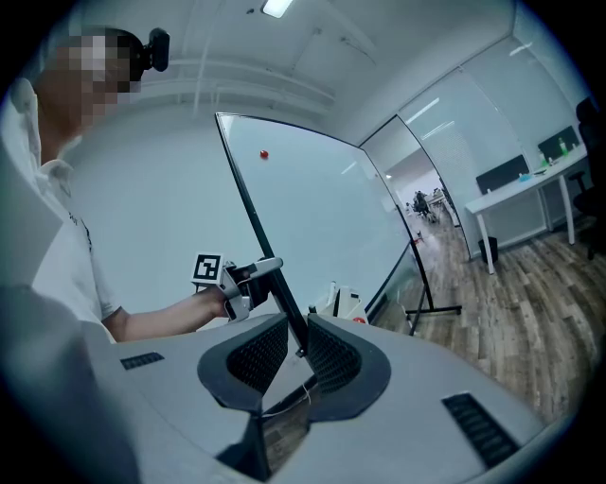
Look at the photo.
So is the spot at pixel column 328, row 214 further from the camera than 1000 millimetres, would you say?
no
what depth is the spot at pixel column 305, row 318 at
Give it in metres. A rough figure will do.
Roughly 0.34 metres.
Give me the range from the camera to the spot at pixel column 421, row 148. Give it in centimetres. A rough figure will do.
Roughly 148 centimetres.
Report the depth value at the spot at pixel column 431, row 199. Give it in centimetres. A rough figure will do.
About 175 centimetres.
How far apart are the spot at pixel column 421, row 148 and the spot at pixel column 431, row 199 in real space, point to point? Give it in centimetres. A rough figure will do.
Just about 80 centimetres.
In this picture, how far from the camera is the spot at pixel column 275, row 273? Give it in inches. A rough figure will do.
Close to 13 inches.
